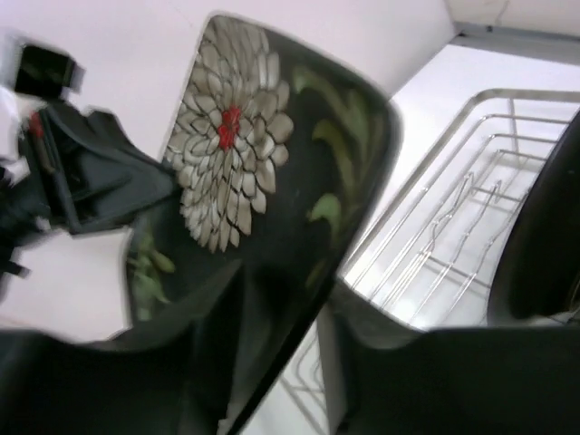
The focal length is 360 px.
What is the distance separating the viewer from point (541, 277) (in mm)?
220

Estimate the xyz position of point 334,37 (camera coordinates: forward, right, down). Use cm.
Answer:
(62.2, 7.5, -31.9)

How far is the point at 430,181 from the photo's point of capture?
51.1cm

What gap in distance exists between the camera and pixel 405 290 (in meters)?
0.438

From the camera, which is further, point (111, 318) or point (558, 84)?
point (111, 318)

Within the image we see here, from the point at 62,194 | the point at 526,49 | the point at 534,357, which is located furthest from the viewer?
the point at 526,49

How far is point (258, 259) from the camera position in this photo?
0.478 feet

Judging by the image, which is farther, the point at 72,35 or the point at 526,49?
the point at 526,49

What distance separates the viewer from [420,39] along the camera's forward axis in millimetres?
678

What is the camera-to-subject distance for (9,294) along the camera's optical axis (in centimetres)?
67.4

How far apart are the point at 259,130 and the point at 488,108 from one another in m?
0.494

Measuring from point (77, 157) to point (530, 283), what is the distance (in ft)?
1.053

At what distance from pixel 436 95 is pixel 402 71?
4.96 inches

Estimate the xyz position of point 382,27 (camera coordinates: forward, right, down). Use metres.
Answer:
(0.641, 0.164, -0.348)

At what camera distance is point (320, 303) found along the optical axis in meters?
0.116

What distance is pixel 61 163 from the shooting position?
257mm

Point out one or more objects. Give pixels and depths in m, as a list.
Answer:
- dark upright plate (544, 217): 0.199 m
